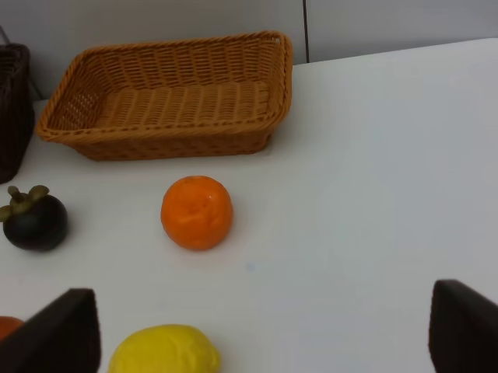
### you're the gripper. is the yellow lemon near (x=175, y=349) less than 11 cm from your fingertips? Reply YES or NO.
NO

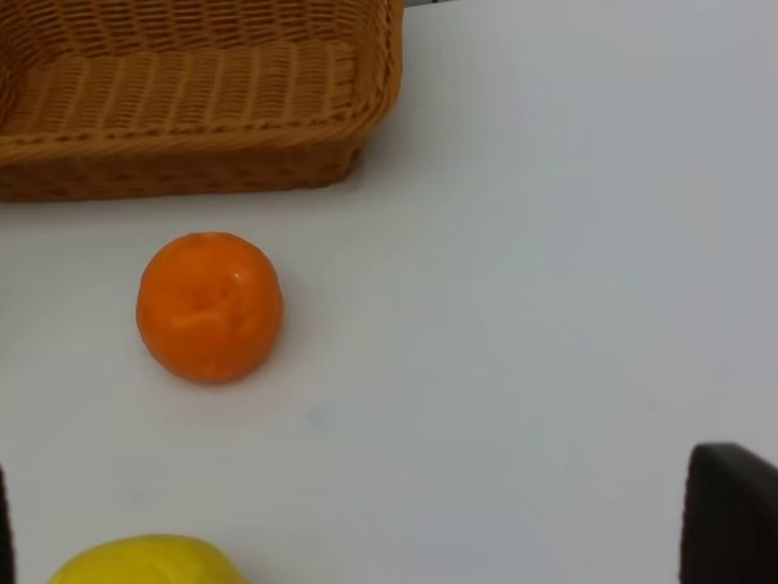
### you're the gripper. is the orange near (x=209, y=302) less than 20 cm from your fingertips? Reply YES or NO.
NO

